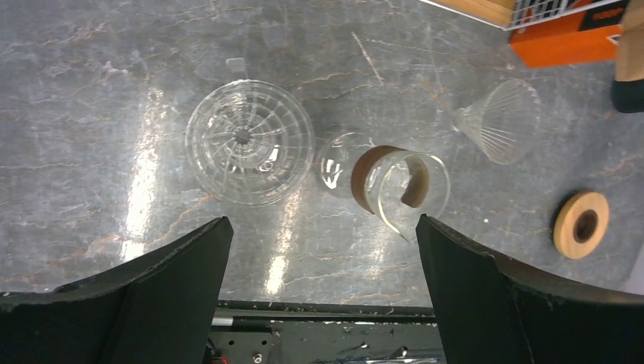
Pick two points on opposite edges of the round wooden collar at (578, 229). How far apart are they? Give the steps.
Actual size ≈ 11.9 cm
Opposite edges: (565, 256), (597, 192)
Size in the image = √((597 - 565)² + (256 - 192)²) = 72 px
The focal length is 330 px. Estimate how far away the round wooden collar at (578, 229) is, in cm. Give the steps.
Distance from the camera = focal length · actual size / size in the image = 330 · 11.9 / 72 = 54.5 cm
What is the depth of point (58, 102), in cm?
28.6
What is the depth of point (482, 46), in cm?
43.0
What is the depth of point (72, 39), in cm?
28.0
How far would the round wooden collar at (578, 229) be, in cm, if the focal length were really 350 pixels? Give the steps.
Distance from the camera = focal length · actual size / size in the image = 350 · 11.9 / 72 = 57.8 cm
